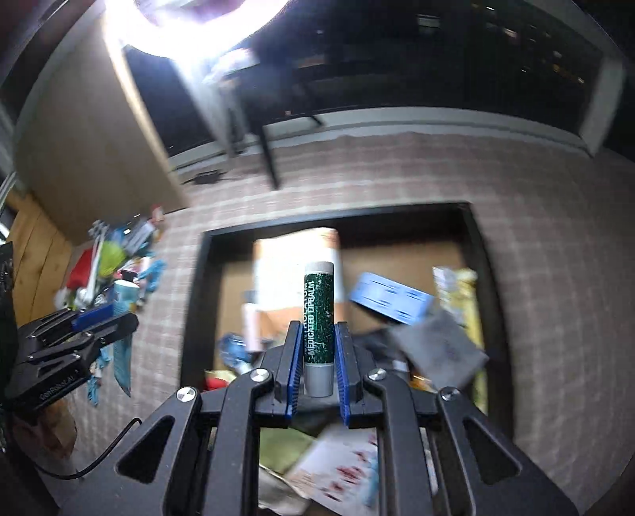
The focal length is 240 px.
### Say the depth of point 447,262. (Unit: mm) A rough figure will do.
251

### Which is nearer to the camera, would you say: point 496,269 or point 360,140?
point 496,269

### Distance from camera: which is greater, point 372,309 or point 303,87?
point 303,87

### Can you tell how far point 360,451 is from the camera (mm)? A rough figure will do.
157

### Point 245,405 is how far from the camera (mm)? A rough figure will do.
60

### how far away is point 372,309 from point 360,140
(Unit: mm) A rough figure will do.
288

